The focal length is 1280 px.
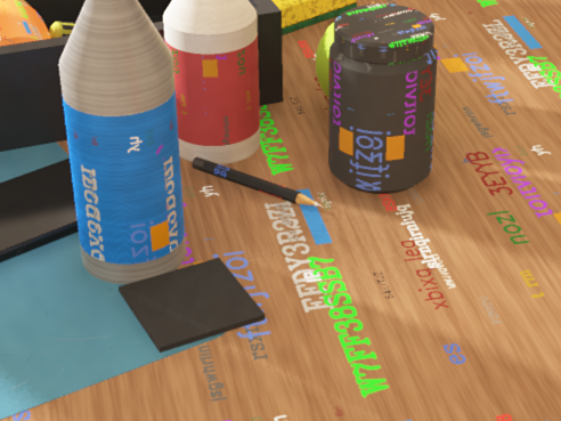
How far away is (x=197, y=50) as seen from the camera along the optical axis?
85.9 cm

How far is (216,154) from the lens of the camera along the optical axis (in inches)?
35.45

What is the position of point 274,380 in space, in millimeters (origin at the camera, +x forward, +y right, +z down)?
(707, -3, 93)

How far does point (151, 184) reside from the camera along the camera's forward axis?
0.753 meters

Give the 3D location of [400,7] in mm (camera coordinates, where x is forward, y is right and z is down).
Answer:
(854, 80, -136)

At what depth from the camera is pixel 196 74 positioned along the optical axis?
86.8 cm

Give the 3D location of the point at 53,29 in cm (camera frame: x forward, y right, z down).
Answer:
(96.5, -17.0, -13.5)

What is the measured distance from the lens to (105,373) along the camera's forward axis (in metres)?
0.714

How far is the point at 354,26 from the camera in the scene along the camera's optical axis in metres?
0.829

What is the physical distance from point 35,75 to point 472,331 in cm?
36.5

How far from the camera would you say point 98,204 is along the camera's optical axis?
0.758 meters

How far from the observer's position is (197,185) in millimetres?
882

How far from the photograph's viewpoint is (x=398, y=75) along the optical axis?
0.815 m
